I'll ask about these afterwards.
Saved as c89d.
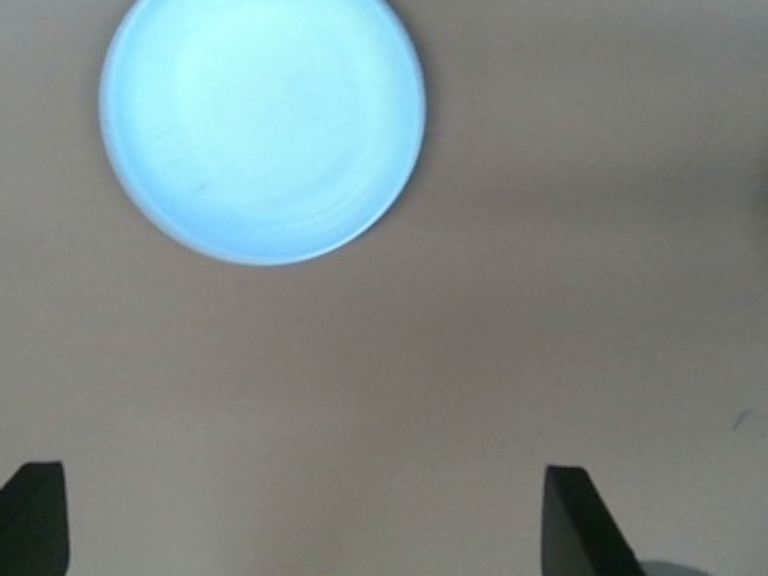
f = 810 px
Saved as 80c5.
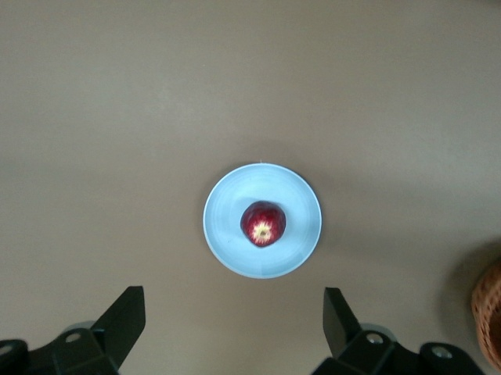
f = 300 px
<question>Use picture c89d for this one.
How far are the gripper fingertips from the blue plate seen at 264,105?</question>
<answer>38.7 cm</answer>
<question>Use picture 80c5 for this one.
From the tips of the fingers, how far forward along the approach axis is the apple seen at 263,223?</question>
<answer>29.1 cm</answer>
